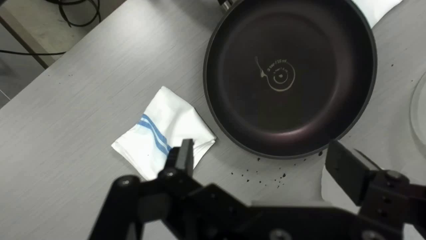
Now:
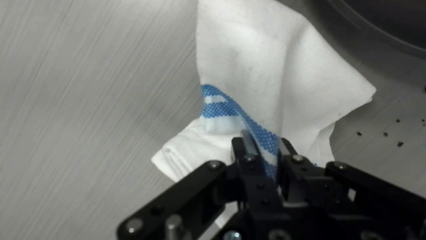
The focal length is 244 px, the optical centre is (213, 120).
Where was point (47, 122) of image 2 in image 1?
[85, 144]
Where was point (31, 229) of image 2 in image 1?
[46, 203]
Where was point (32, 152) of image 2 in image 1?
[69, 158]
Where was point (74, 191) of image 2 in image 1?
[85, 183]
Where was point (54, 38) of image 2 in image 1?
[105, 106]
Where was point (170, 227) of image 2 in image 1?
on the gripper
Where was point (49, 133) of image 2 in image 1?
[83, 150]
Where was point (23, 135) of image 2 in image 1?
[67, 148]
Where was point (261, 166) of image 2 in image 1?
on the gripper
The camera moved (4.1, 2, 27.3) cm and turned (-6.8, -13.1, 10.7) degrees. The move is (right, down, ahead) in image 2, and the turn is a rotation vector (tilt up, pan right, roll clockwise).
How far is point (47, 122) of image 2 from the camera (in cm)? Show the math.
Same point in image 1: (85, 144)
Lens distortion: small
Without the rotation = (85, 144) rotated by (6.8, 13.1, -10.7) degrees = (153, 131)
Shift in x = 153 - 47 = 106 px
Pixels from centre = 153 - 213 = -60 px
Depth = (focal length × move right - pixels from centre × move ahead) / shift = (244 × 4.1 - (-60) × 27.3) / 106 = (1000.4 - (-1638)) / 106 = 2638.4 / 106 = 24.9 cm
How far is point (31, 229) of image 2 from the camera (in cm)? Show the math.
Same point in image 1: (46, 203)
Lens distortion: small
Without the rotation = (46, 203) rotated by (6.8, 13.1, -10.7) degrees = (134, 185)
Shift in x = 134 - 31 = 103 px
Pixels from centre = 134 - 213 = -79 px
Depth = (focal length × move right - pixels from centre × move ahead) / shift = (244 × 4.1 - (-79) × 27.3) / 103 = (1000.4 - (-2156.7)) / 103 = 3157.1 / 103 = 30.7 cm
